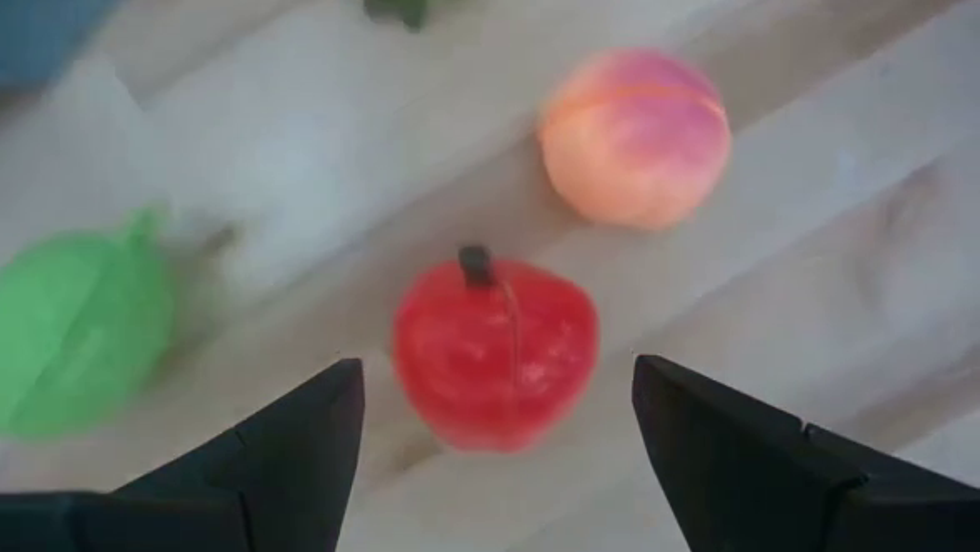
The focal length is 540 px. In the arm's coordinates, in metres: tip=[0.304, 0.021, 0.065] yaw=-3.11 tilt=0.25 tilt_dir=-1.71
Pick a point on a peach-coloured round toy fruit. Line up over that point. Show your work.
Peach-coloured round toy fruit: pixel (637, 135)
Where the gripper would land: (484, 343)
Gap right in the image: about 0.043 m
Gap up in the image: about 0.055 m
Image right, in the arm's axes = (cos(yaw), sin(yaw)) = (cos(-3.11), sin(-3.11)) = (-1.000, -0.032)
Image up, in the arm's axes = (-sin(yaw), cos(yaw)) = (0.032, -1.000)
Move = gap right * image right + gap up * image up = 0.043 * (-1.000, -0.032) + 0.055 * (0.032, -1.000) = (-0.041, -0.056) m
Target = tip + move = (0.304, 0.021) + (-0.041, -0.056) = (0.263, -0.035) m
Length of the move = sqrt((-0.041)^2 + (-0.056)^2) = 0.069 m
Lined up already (within 0.02 m)? 0.069 >= 0.02, so no
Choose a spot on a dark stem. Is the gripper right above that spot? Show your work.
Dark stem: pixel (477, 267)
Where the gripper would land: (484, 343)
Gap right in the image: about -0.001 m
Gap up in the image: about 0.019 m
Image right, in the arm's axes = (cos(yaw), sin(yaw)) = (cos(-3.11), sin(-3.11)) = (-1.000, -0.032)
Image up, in the arm's axes = (-sin(yaw), cos(yaw)) = (0.032, -1.000)
Move = gap right * image right + gap up * image up = -0.001 * (-1.000, -0.032) + 0.019 * (0.032, -1.000) = (0.002, -0.019) m
Target = tip + move = (0.304, 0.021) + (0.002, -0.019) = (0.306, 0.002) m
Length of the move = sqrt(0.002^2 + (-0.019)^2) = 0.019 m
Lined up (within 0.02 m)? 0.019 < 0.02, so yes
